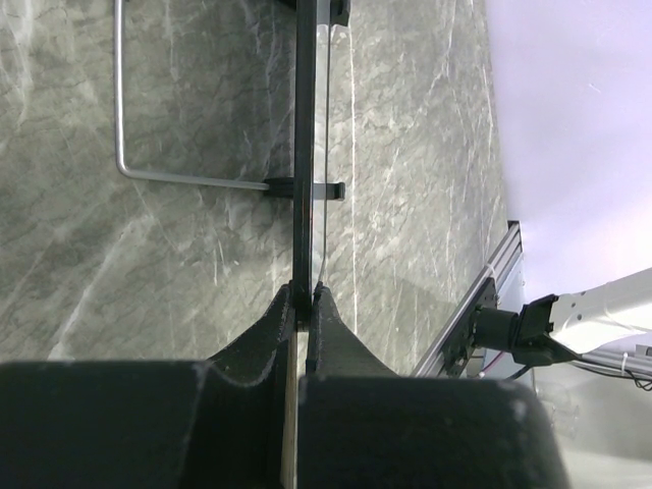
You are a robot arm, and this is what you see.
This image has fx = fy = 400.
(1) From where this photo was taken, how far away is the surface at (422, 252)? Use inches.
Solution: 19.6 in
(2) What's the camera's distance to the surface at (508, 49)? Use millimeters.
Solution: 663 mm
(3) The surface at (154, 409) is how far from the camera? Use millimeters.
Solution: 32 mm
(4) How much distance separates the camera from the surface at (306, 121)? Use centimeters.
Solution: 11.8 cm
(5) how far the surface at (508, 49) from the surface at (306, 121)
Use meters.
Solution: 0.695 m
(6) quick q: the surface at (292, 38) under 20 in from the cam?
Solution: yes
